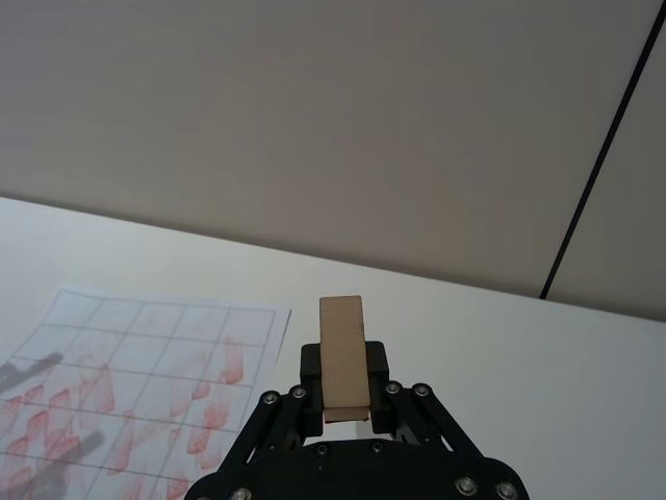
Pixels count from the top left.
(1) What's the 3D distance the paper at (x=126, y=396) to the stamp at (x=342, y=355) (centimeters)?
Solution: 19.7
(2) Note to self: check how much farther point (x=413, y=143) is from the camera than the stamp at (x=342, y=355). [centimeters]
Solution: 13.8
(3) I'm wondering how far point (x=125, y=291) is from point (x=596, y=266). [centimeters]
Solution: 38.3
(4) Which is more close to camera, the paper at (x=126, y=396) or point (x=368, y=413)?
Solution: point (x=368, y=413)
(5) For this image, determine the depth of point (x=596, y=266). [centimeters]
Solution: 31.7
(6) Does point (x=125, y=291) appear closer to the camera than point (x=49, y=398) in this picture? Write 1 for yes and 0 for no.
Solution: 0
